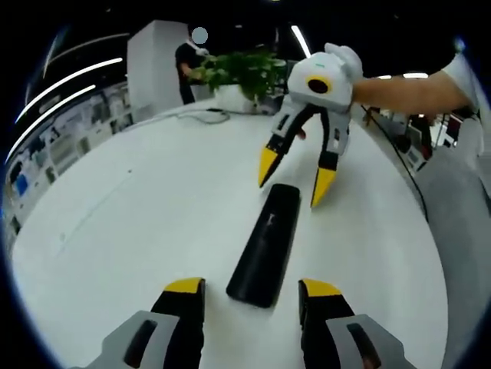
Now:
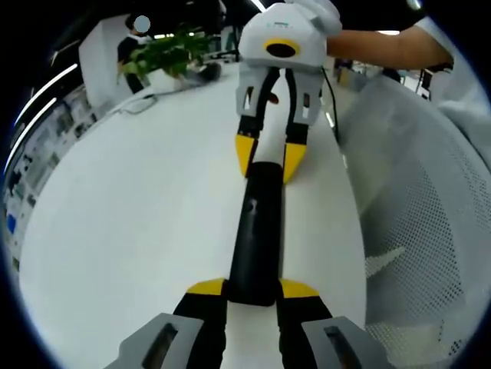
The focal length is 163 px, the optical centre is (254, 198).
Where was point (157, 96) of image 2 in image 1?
[226, 112]
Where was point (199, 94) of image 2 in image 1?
hidden
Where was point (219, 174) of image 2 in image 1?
[361, 217]
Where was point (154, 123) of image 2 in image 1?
[245, 141]
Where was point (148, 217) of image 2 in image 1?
[309, 254]
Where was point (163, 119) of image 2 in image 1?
[254, 140]
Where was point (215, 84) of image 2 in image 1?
hidden
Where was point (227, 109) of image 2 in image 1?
hidden
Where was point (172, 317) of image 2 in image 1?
on the gripper
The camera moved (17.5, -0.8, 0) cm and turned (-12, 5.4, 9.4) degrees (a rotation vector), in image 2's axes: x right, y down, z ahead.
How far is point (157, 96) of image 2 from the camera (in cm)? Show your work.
Match in image 1: (226, 112)
Lens distortion: too large to triangulate
Depth by eye ≈ 53.1 cm
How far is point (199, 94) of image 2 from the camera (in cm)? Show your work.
Match in image 1: hidden, so can't triangulate
Depth by eye ≈ 44.9 cm
